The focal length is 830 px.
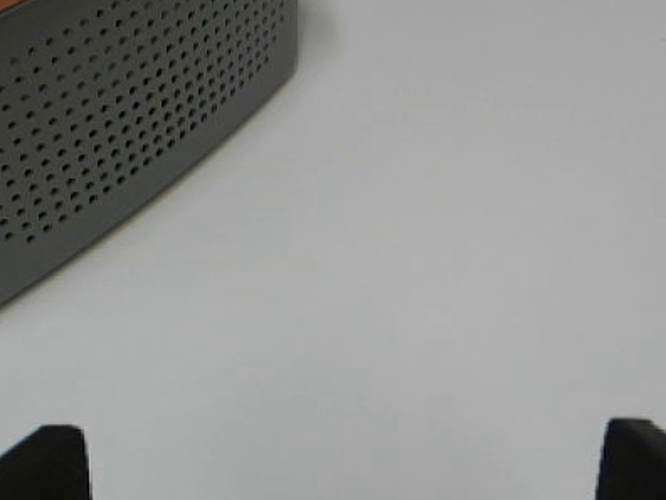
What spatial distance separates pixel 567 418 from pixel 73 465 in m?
0.346

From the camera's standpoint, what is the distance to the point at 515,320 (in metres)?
0.460

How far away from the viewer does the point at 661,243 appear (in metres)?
0.502

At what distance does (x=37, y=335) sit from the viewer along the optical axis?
45.4 cm

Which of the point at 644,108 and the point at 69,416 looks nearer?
the point at 69,416

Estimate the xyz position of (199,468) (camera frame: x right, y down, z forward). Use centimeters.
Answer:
(-6.4, 10.5, 39.9)

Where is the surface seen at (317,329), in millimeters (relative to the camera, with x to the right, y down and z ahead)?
(-9, 44, 457)

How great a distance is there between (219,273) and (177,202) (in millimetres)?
68

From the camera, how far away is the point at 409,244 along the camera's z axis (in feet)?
1.644

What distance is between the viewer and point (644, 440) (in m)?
0.107

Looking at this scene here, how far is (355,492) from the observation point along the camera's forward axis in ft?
1.279

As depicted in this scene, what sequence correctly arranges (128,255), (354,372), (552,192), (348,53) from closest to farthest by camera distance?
(354,372), (128,255), (552,192), (348,53)

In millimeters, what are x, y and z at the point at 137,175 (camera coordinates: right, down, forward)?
(-116, -44, 494)

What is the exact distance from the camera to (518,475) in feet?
1.298

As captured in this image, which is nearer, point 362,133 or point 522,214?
point 522,214

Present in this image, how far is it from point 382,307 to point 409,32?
0.283 m

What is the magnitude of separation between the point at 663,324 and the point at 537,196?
0.382 ft

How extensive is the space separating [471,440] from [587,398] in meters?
0.067

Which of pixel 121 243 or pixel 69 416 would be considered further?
pixel 121 243

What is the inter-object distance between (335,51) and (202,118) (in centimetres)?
15.9

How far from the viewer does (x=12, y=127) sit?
40.2 cm

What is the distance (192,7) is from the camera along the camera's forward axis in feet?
1.531

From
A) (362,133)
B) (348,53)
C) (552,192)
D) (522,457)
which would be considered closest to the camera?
(522,457)
